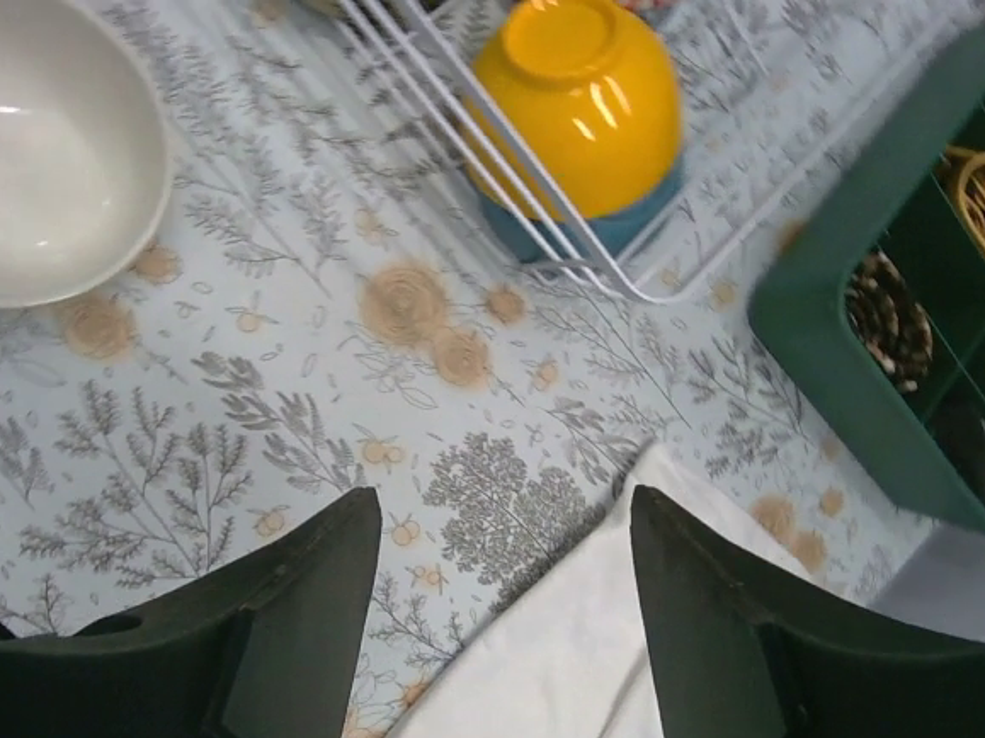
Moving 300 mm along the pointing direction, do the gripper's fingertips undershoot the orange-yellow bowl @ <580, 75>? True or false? false
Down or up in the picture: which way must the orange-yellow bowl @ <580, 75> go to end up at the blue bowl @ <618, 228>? down
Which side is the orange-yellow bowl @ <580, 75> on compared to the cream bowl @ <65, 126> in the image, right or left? right
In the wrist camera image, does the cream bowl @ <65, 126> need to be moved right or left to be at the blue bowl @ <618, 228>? right
